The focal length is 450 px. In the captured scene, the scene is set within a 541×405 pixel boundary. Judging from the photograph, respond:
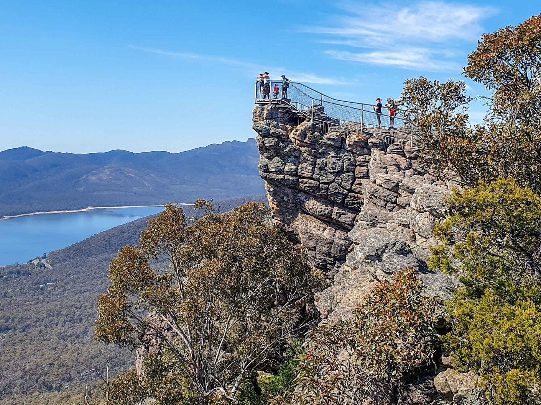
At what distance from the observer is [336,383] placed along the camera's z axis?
1089cm

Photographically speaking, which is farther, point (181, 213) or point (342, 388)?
point (181, 213)

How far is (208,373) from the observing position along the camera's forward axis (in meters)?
18.8

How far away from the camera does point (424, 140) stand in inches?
611

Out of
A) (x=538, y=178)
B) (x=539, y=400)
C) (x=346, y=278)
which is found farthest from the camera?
(x=346, y=278)

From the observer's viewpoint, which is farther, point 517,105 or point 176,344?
point 176,344

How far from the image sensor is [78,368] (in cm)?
7228

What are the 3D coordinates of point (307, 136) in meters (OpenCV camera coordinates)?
(1.96, -3.63, 24.38)

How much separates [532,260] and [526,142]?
157 inches

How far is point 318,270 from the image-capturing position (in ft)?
79.1

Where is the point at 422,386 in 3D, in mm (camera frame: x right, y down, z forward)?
(3696, 4505, 11664)

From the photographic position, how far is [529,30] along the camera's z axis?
15.4 metres

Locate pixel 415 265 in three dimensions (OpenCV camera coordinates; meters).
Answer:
(4.36, 1.88, 14.13)

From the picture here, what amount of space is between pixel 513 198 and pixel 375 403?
573 centimetres

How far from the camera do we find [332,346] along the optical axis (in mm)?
11681

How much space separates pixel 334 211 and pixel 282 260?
399cm

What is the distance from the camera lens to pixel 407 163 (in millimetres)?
22519

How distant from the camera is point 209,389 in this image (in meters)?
18.5

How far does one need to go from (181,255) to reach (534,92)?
15064mm

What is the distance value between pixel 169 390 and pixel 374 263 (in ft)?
29.7

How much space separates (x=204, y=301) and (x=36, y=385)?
63223 millimetres

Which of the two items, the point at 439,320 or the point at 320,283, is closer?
the point at 439,320

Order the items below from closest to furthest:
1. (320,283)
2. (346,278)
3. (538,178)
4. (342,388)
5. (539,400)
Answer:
(539,400)
(342,388)
(538,178)
(346,278)
(320,283)
